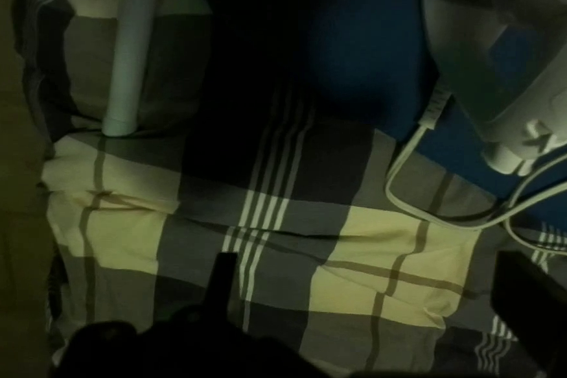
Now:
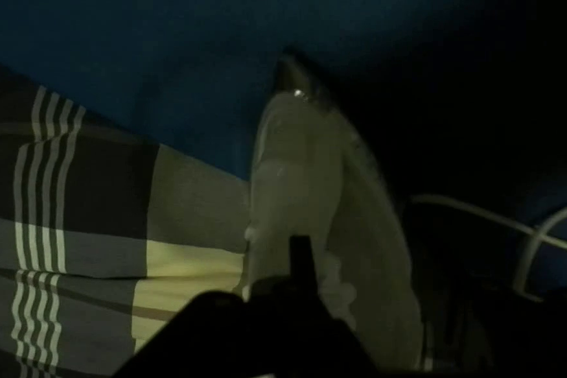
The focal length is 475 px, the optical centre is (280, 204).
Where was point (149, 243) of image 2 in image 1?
[352, 209]
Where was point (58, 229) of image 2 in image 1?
[285, 198]
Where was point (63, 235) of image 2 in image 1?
[287, 202]
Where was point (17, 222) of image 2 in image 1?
[249, 190]
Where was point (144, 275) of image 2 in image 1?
[338, 234]
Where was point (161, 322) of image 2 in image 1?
[345, 270]
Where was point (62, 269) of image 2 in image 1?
[277, 228]
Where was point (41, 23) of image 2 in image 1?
[306, 22]
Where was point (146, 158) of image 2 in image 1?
[365, 144]
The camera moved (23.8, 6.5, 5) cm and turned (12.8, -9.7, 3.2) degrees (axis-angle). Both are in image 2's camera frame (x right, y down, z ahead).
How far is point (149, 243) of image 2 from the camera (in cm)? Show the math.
Same point in image 1: (352, 209)
Lens distortion: small
Corrected for the turn = (352, 209) rotated by (-12.8, 9.7, -3.2) degrees = (444, 313)
Parallax in x = 444 - 149 = 295 px
Pixels from centre = 444 - 280 = 164 px
Depth = (focal length × move right - pixels from centre × move ahead) / parallax = (475 × 23.8 - 164 × 5) / 295 = (11305 - 820) / 295 = 10485 / 295 = 35.5 cm
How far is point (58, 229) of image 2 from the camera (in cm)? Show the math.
Same point in image 1: (285, 198)
Lens distortion: small
Corrected for the turn = (285, 198) rotated by (-12.8, 9.7, -3.2) degrees = (370, 304)
Parallax in x = 370 - 58 = 312 px
Pixels from centre = 370 - 280 = 90 px
Depth = (focal length × move right - pixels from centre × move ahead) / parallax = (475 × 23.8 - 90 × 5) / 312 = (11305 - 450) / 312 = 10855 / 312 = 34.8 cm
